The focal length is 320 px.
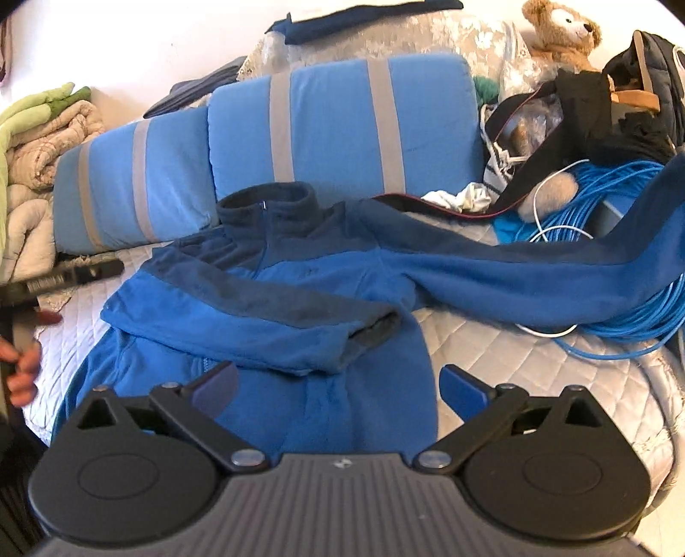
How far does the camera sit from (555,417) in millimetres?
65

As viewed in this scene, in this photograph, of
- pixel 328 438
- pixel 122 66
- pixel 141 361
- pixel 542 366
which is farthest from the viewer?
pixel 122 66

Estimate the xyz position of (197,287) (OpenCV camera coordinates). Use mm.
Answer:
(-235, -6, 478)

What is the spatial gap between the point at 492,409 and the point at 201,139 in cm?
78.5

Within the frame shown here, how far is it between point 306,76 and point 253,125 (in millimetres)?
152

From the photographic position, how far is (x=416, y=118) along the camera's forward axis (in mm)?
536

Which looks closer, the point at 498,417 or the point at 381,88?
the point at 498,417

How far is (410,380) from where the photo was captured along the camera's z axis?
10.92 inches

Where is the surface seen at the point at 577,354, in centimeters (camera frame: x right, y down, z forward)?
(27.5, 7.5, 29.6)

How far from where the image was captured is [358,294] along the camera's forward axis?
407mm

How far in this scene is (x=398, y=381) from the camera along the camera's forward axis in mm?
278

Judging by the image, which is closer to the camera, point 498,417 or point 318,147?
point 498,417

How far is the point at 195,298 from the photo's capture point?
0.462 meters

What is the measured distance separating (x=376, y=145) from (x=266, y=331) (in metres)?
0.414

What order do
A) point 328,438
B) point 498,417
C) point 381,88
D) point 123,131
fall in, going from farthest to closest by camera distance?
point 123,131
point 381,88
point 328,438
point 498,417

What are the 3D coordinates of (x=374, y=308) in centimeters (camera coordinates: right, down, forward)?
(3.3, 1.9, 33.6)

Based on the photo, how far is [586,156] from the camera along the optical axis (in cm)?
38.3

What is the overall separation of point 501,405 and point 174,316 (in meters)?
0.474

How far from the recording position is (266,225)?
23.00 inches

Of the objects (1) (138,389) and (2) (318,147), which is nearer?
(1) (138,389)

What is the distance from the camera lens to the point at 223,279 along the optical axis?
1.603 feet

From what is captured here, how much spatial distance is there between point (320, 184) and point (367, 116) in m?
0.165

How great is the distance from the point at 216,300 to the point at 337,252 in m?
0.204
